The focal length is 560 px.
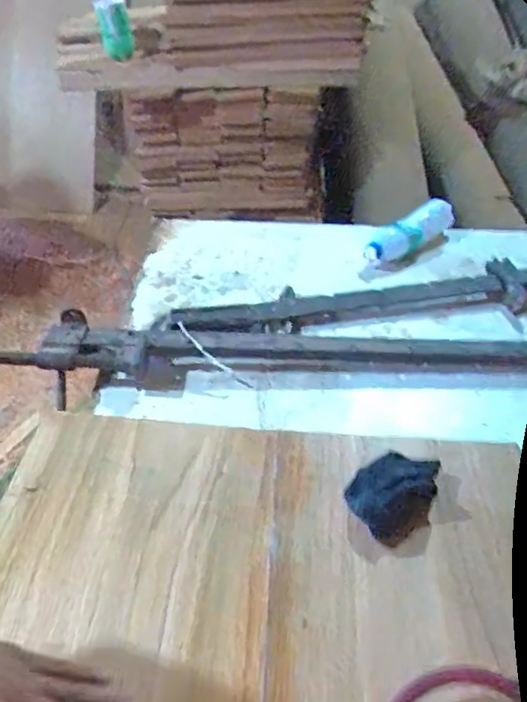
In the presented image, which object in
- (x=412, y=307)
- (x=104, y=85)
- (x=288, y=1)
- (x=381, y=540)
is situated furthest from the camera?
(x=104, y=85)

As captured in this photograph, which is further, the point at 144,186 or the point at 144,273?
the point at 144,186

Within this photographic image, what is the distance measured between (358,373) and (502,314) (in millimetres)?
295

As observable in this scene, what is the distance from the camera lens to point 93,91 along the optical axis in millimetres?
2011

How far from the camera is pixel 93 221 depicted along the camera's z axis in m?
2.566

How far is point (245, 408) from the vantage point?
75.1cm

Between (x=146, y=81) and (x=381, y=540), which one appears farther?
(x=146, y=81)

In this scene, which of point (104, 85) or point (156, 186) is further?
point (156, 186)

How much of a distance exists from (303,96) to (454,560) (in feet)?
5.201

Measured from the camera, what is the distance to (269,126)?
6.118ft

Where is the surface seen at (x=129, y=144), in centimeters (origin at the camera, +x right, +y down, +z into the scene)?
(-50.2, -77.7, 209.5)

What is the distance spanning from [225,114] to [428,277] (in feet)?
3.901

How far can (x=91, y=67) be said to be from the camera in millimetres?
1830

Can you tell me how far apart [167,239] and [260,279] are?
0.206 metres

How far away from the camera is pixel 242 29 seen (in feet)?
5.544

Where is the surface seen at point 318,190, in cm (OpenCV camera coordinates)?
(21.7, -63.3, 219.9)

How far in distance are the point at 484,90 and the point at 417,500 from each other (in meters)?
2.145

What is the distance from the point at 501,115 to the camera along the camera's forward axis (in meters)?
2.290

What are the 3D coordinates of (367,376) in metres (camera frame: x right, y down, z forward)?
(0.146, 0.036, 0.782)

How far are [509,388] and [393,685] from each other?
0.469 m

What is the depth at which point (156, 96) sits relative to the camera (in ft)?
5.998

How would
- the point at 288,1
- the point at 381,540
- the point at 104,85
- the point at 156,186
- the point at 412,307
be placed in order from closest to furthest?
the point at 381,540
the point at 412,307
the point at 288,1
the point at 104,85
the point at 156,186

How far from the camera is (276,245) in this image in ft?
3.328
